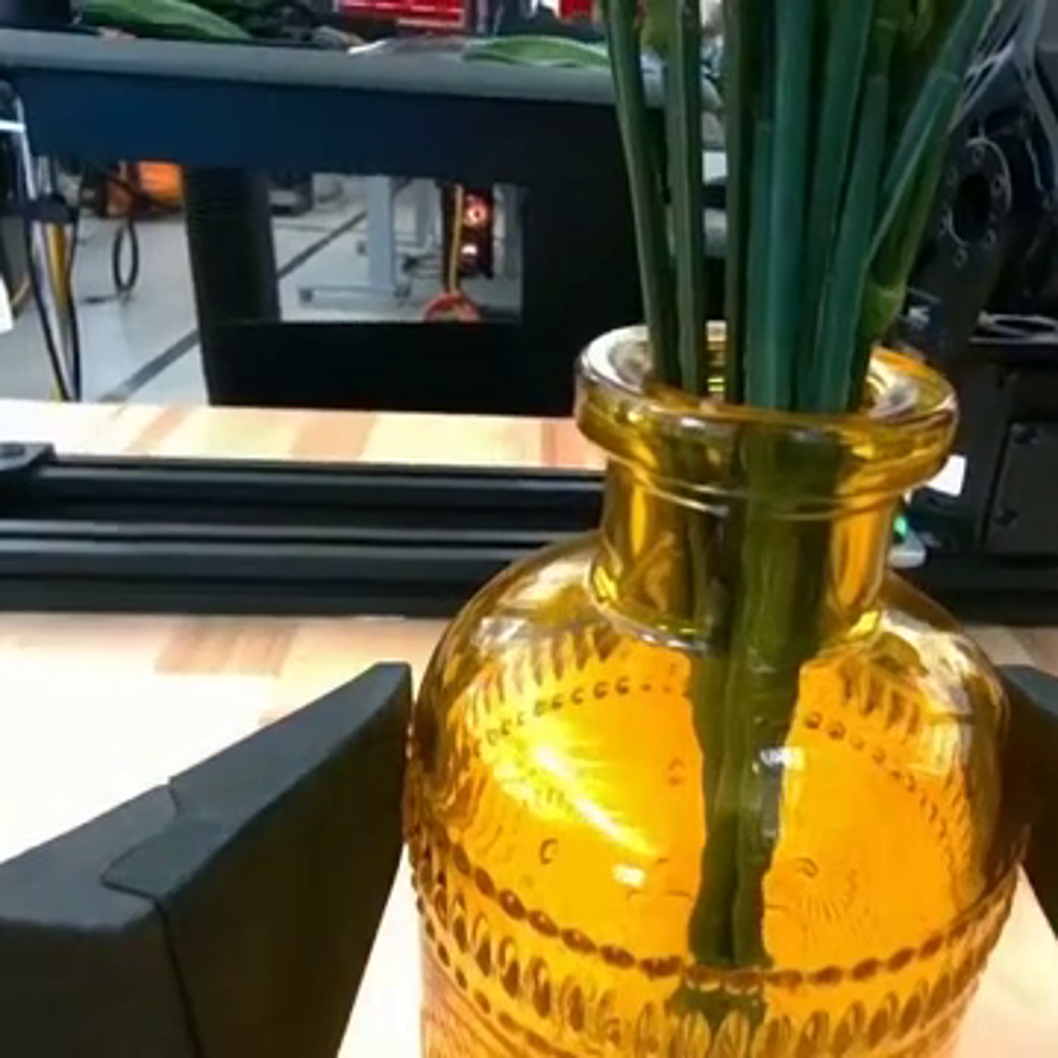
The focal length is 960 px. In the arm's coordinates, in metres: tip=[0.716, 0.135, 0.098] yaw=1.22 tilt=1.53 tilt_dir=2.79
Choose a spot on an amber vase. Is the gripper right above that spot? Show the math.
Amber vase: at (706, 771)
Where the gripper would land: below the picture
Error right in the picture ≈ -0.004 m
Error up in the picture ≈ -0.028 m (measured parallel to the ground, though from here the point appears above the landing spot)
Picture right, in the arm's axes = (cos(yaw), sin(yaw)) = (cos(1.22), sin(1.22)) = (0.344, 0.939)
Picture up, in the arm's axes = (-sin(yaw), cos(yaw)) = (-0.939, 0.344)
Move = error right × picture right + error up × picture up = -0.004 × (0.344, 0.939) + (-0.028) × (-0.939, 0.344) = (0.025, -0.013) m
New position = tip + move = (0.716, 0.135) + (0.025, -0.013) = (0.741, 0.122) m
Length of the move = √(0.025² + (-0.013)²) = 0.028 m
Lined up (within 0.02 m)? 0.028 ≥ 0.02, so no
